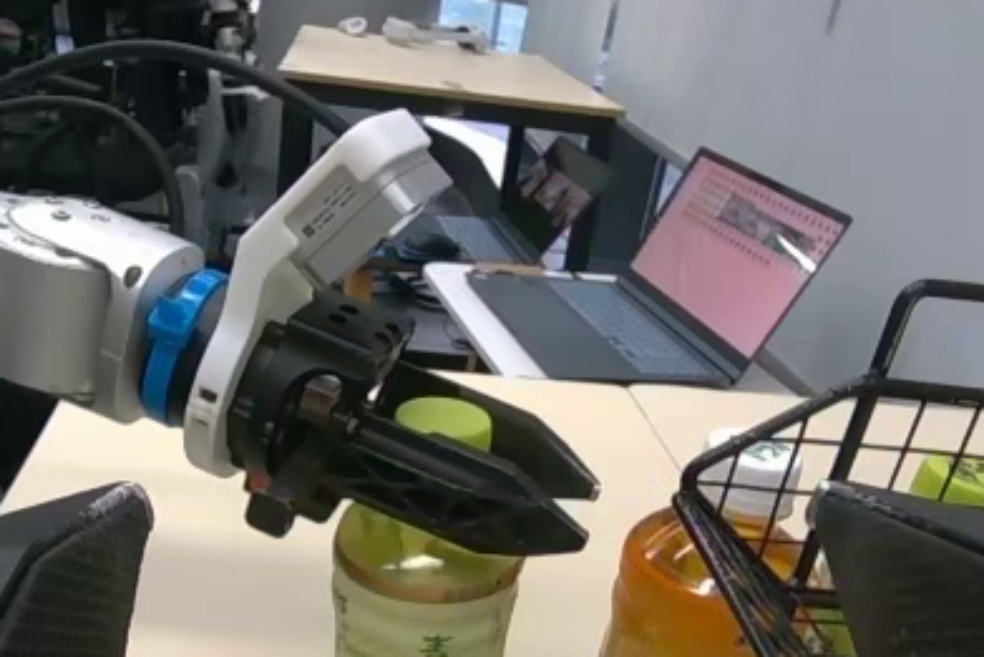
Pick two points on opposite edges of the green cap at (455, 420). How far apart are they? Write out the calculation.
Actual size ~ 2.8 cm
Endpoints: (401, 405), (490, 431)
Size in the image = sqrt((490 - 401)**2 + (431 - 405)**2) = 93 px
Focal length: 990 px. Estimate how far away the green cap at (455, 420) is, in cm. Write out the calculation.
Depth = focal length * actual size / size in the image = 990 * 2.8 / 93 = 29.8 cm
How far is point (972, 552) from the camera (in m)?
0.076
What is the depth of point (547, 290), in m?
1.285
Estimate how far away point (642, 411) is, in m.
0.726
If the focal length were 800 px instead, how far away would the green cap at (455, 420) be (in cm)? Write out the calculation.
Depth = focal length * actual size / size in the image = 800 * 2.8 / 93 = 24.1 cm
